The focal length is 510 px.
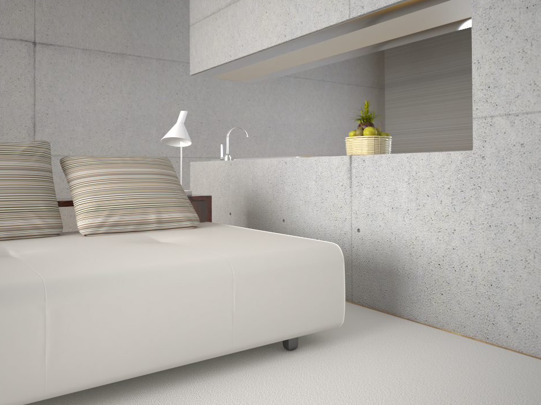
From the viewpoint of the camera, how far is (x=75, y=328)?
1.91 meters

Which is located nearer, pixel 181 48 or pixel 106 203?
pixel 106 203

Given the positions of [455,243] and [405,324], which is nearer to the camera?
[455,243]

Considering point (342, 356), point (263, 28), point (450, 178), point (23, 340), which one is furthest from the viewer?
point (263, 28)

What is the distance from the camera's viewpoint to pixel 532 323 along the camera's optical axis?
250cm

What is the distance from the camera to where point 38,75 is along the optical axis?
5417 mm

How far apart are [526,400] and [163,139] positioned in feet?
9.94

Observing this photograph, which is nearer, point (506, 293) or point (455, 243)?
point (506, 293)

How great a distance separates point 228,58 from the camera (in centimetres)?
478

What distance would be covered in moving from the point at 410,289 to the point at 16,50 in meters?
4.67

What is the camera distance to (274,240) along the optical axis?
283cm

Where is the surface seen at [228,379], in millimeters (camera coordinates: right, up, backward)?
(-182, -766, -2271)

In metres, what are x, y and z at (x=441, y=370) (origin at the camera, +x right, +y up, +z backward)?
(0.77, -0.76, -2.34)

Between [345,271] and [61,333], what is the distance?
212 centimetres

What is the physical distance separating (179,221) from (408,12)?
81.3 inches

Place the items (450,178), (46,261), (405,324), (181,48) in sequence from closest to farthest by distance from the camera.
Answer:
(46,261)
(450,178)
(405,324)
(181,48)

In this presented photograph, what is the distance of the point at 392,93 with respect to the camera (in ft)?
27.5

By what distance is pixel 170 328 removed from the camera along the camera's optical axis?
2.12 m

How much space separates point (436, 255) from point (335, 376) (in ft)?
3.43

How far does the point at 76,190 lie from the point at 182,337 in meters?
1.52

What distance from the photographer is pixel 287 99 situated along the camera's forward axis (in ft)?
24.1

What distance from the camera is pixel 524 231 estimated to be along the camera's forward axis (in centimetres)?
250

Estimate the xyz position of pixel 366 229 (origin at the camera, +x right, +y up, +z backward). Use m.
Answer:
(0.64, -0.18, -3.38)
